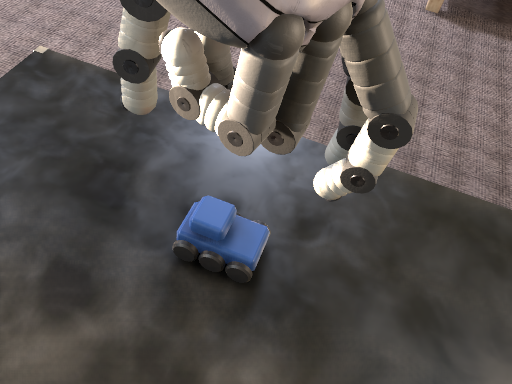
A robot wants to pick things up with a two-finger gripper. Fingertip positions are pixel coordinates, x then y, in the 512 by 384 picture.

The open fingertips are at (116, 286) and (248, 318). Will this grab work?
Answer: No

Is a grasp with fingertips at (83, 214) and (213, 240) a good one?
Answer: No

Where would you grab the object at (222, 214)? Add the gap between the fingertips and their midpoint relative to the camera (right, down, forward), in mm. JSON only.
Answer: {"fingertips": [[202, 281], [237, 212]], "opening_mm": 55, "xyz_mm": [-21, 32, 292]}

